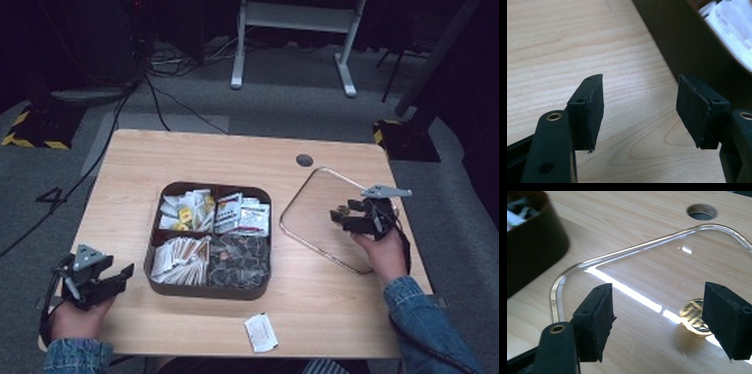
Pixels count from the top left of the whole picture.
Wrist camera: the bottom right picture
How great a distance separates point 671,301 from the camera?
17.5cm

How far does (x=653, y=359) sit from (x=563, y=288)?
0.13m

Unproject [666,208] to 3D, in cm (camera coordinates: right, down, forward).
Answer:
(6.3, -12.6, 27.6)

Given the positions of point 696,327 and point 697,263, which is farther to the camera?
point 697,263

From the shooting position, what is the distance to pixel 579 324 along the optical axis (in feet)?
0.21

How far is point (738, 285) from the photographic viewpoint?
17.6 cm

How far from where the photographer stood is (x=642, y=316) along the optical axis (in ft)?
0.55

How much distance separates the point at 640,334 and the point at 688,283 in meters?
0.08

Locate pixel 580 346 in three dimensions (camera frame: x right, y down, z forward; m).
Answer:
(-0.018, 0.024, 0.063)

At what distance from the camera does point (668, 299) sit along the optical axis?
176 mm

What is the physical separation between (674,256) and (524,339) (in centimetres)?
18.8

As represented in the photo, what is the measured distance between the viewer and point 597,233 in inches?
10.01

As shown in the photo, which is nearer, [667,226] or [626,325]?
[626,325]

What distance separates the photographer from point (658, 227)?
0.817 feet

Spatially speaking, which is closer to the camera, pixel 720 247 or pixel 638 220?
pixel 720 247

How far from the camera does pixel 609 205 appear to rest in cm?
29.7

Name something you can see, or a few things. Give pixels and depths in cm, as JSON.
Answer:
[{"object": "lid", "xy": [635, 248], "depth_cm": 22.7}, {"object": "tray", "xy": [516, 240], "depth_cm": 17.5}, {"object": "gold knob", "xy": [694, 315], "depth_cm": 12.8}]

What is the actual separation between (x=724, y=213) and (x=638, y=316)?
0.729 ft
